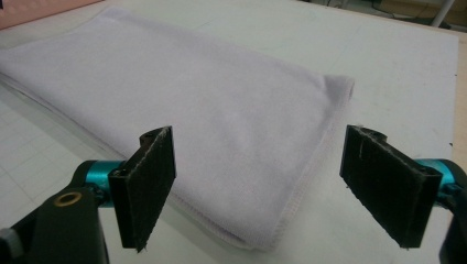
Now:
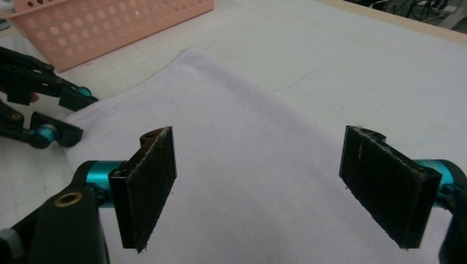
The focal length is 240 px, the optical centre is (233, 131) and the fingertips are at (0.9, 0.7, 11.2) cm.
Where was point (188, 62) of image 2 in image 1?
[111, 15]
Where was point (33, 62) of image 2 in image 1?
out of view
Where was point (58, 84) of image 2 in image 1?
out of view
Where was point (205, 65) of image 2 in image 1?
[126, 17]
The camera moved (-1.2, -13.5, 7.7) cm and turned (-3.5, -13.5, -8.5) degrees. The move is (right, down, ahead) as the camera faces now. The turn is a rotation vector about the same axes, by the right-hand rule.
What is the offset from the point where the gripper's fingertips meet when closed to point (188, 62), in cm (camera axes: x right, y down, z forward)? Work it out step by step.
In image 1: (111, 15)
Lens distortion: small
With the camera's turn undone = (111, 15) rotated by (3.5, 13.5, 8.5) degrees = (191, -6)
Parallax in y = -6 − 62 = -68 px
Pixels from centre = -6 − 131 = -137 px
Depth = (focal length × move down − pixels from centre × move ahead) / parallax = (240 × (-13.5) − (-137) × 7.7) / (-68) = (-3240 − (-1054.9)) / (-68) = -2185.1 / (-68) = 32.1 cm
Right of the camera = (x − centre x) × depth / focal length = (188 − 233) × 32.1 / 240 = -6.0 cm
Down from the camera = (y − centre y) × depth / focal length = (62 − 131) × 32.1 / 240 = -9.2 cm
Offset = (right, down, depth) − fingertips = (-6.0, -9.2, 32.1) − (0.9, 0.7, 11.2) = (-6.9, -9.9, 20.9) cm
Between the fingers? no
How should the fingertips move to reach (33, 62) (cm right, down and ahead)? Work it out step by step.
In image 1: out of view, so can't triangulate
Depth by eye ≈ 24.3 cm
Right of the camera ≈ -20.4 cm
Down from the camera ≈ -7.1 cm
Offset = (right, down, depth) − fingertips = (-20.4, -7.1, 24.3) − (0.9, 0.7, 11.2) = (-21.3, -7.8, 13.1) cm
Between the fingers? no
